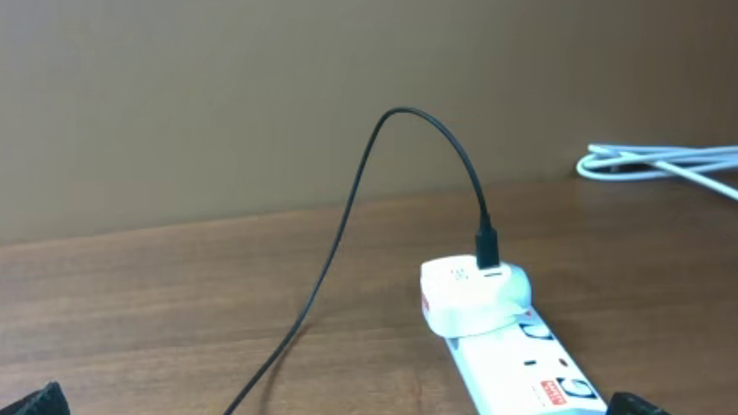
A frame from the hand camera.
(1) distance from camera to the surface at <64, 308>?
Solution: 477 millimeters
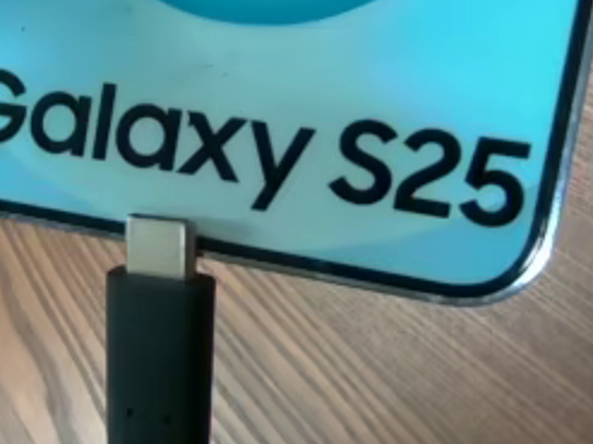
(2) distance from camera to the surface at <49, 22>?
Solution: 88 millimeters
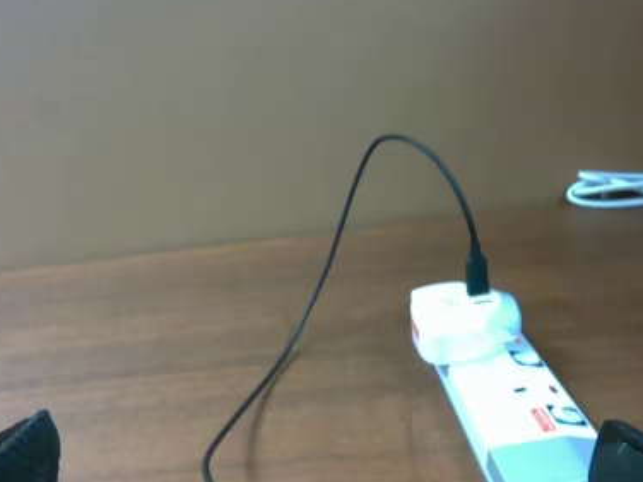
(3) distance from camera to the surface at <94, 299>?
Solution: 551 millimeters
